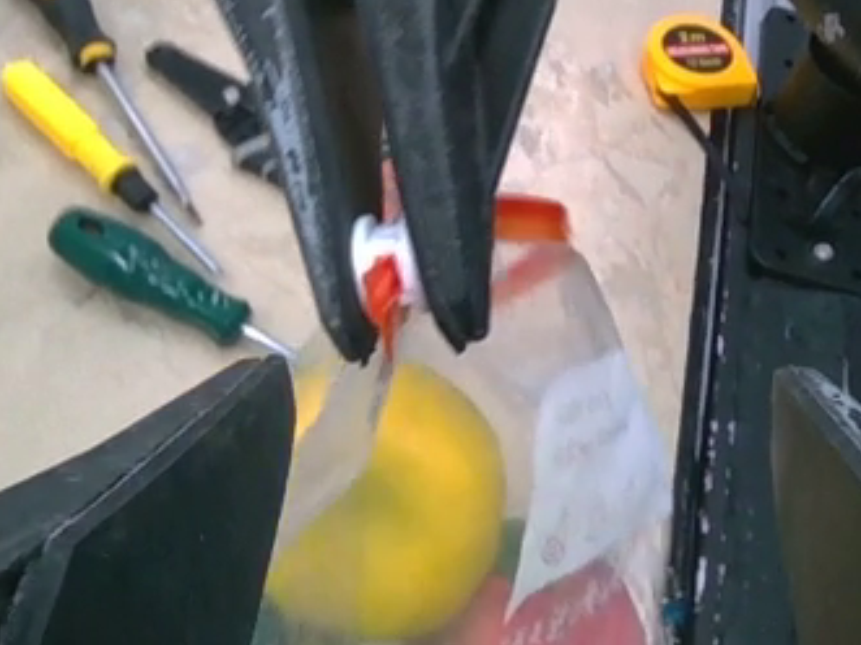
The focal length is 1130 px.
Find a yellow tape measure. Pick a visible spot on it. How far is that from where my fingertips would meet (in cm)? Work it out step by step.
Where the fingertips would meet: pixel (528, 388), depth: about 14.8 cm
Yellow tape measure: pixel (695, 66), depth: about 60.8 cm
Forward = object depth - fingertip depth = 60.8 - 14.8 = 46.0 cm
Right of the fingertips: about 6.8 cm
Down from the fingertips: about -9.8 cm
Distance = sqrt(forward^2 + right^2 + down^2) = sqrt(46.0^2 + 6.8^2 + (-9.8)^2) = 47.5 cm
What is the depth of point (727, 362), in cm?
51.3
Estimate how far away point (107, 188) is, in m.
0.481
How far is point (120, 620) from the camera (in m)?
0.092
